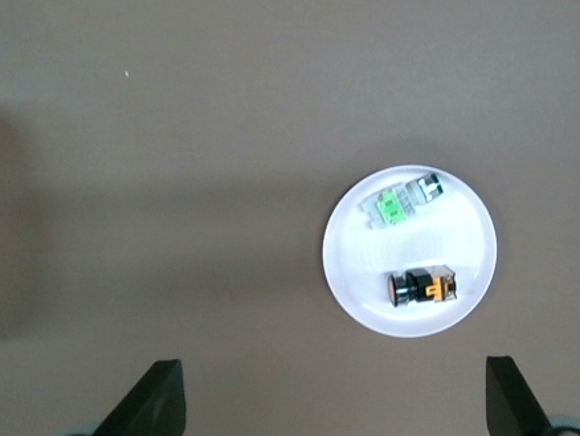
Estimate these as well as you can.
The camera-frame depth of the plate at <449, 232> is 557 mm.
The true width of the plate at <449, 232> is 185 mm.
